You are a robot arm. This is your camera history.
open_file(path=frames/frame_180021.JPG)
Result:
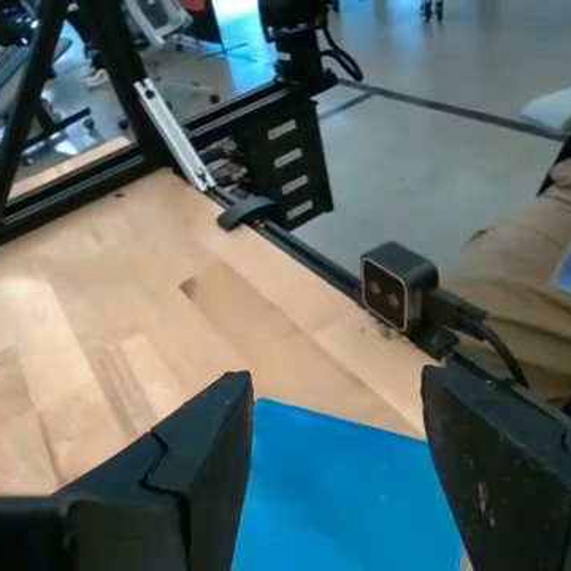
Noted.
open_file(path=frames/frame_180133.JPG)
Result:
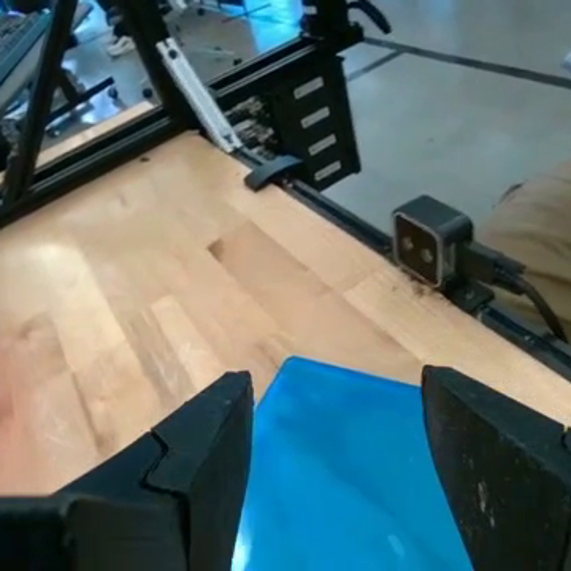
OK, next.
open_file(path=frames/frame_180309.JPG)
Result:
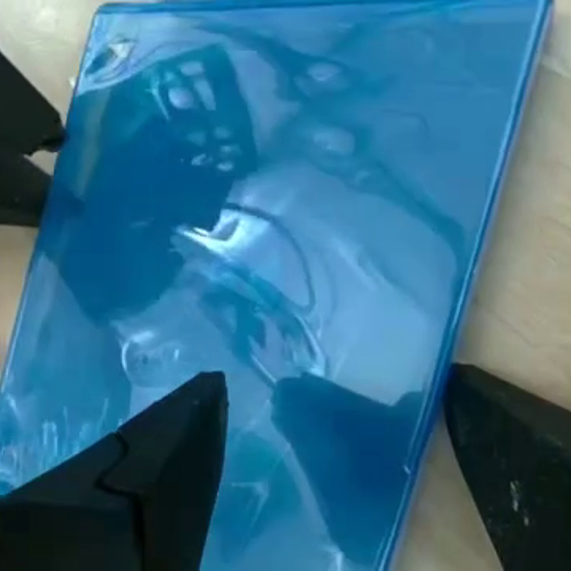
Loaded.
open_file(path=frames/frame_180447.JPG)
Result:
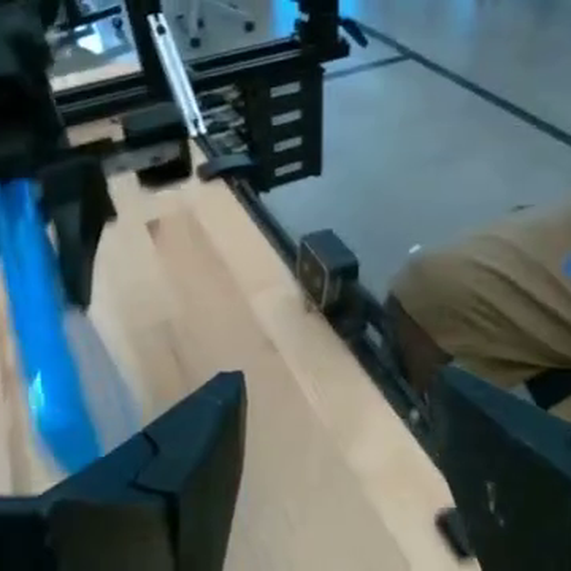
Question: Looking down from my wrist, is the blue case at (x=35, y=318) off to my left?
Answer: Yes

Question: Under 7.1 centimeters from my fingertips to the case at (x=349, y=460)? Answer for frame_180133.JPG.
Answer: No

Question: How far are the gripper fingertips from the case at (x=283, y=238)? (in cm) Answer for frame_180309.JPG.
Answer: Approx. 3.8 centimeters

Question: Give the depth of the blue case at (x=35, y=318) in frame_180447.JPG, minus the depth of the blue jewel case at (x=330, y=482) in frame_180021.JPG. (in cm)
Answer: -4.3 centimeters

